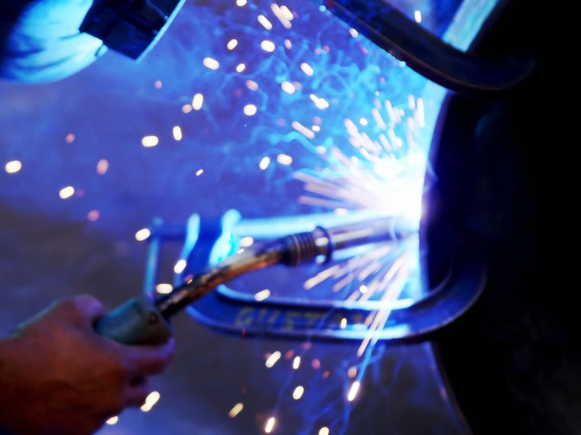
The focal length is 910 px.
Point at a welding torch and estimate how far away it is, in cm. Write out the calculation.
Pixel: (251, 259)
Edges: (97, 330), (409, 219)
Size in pixels = √((409 - 97)² + (330 - 219)²) = 331 px
Real size ≈ 27.4 cm
Depth = focal length × real size / size in pixels = 910 × 27.4 / 331 = 75.3 cm
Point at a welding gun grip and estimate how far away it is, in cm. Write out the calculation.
Pixel: (134, 323)
Edges: (95, 322), (172, 327)
Size in pixels = √((172 - 95)² + (327 - 322)²) = 77 px
Real size ≈ 6.3 cm
Depth = focal length × real size / size in pixels = 910 × 6.3 / 77 = 74.5 cm
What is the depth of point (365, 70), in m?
0.931
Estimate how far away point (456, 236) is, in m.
0.737
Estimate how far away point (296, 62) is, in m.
1.004
